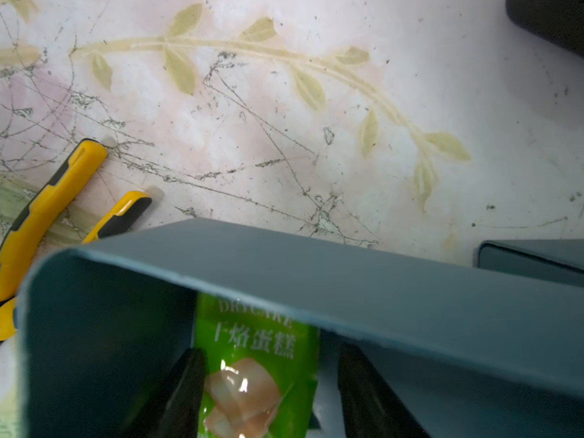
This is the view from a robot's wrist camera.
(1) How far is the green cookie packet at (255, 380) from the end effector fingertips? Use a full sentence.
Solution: The gap from the gripper tips to the green cookie packet at (255, 380) is around 7 millimeters.
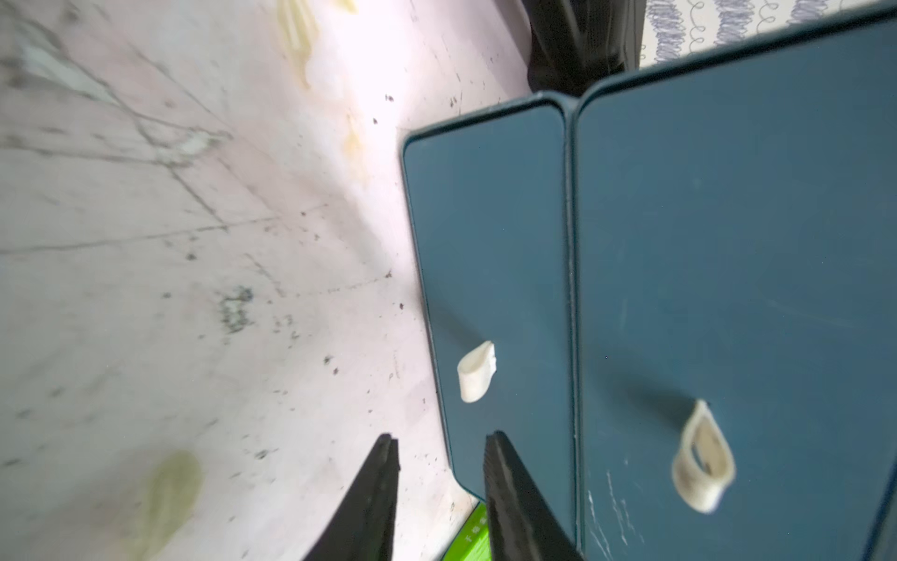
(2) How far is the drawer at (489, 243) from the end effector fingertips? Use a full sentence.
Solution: The gap from the gripper tips to the drawer at (489, 243) is around 69 millimeters.
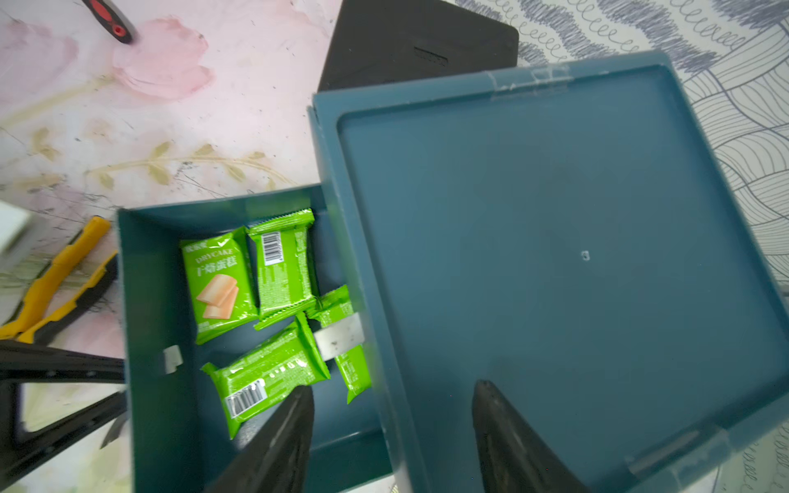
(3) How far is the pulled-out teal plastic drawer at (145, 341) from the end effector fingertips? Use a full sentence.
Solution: The gap from the gripper tips to the pulled-out teal plastic drawer at (145, 341) is around 177 millimeters.
